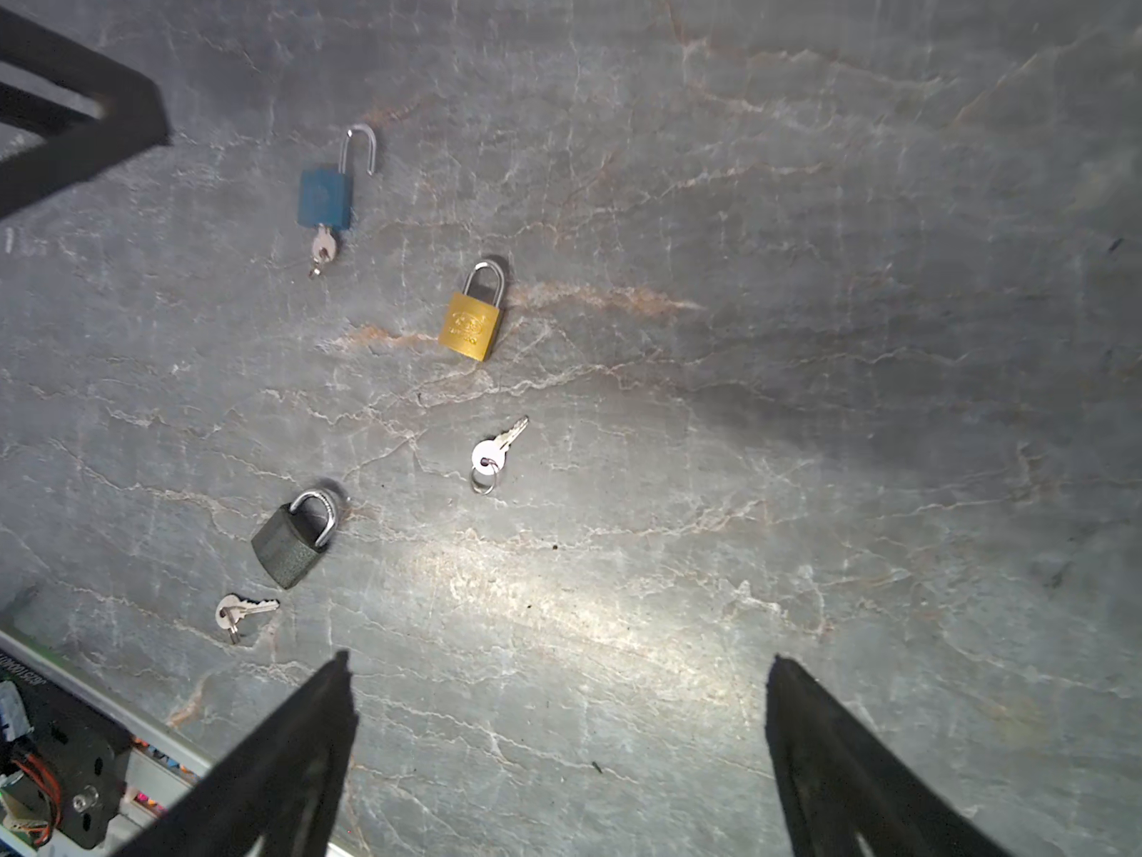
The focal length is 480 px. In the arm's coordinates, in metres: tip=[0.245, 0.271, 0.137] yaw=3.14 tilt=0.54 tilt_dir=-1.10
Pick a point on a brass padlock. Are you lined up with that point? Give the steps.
Brass padlock: at (472, 316)
Spot straight below the gripper: (627, 536)
Offset right in the image ≈ -0.069 m
Offset up in the image ≈ 0.093 m
Image right, in the arm's axes = (cos(yaw), sin(yaw)) = (cos(3.14), sin(3.14)) = (-1.000, 0.002)
Image up, in the arm's axes = (-sin(yaw), cos(yaw)) = (-0.002, -1.000)
Move = offset right * image right + offset up * image up = -0.069 * (-1.000, 0.002) + 0.093 * (-0.002, -1.000) = (0.069, -0.093) m
New position = tip + move = (0.245, 0.271) + (0.069, -0.093) = (0.314, 0.178) m
Length of the move = sqrt(0.069^2 + (-0.093)^2) = 0.116 m
Lined up (within 0.02 m)? 0.116 >= 0.02, so no
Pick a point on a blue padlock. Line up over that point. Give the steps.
Blue padlock: at (325, 186)
Spot straight below the gripper: (627, 536)
Offset right in the image ≈ -0.149 m
Offset up in the image ≈ 0.158 m
Image right, in the arm's axes = (cos(yaw), sin(yaw)) = (cos(3.14), sin(3.14)) = (-1.000, 0.002)
Image up, in the arm's axes = (-sin(yaw), cos(yaw)) = (-0.002, -1.000)
Move = offset right * image right + offset up * image up = -0.149 * (-1.000, 0.002) + 0.158 * (-0.002, -1.000) = (0.149, -0.158) m
New position = tip + move = (0.245, 0.271) + (0.149, -0.158) = (0.394, 0.113) m
Length of the move = sqrt(0.149^2 + (-0.158)^2) = 0.217 m
Lined up to begin with (within 0.02 m)? 0.217 >= 0.02, so no
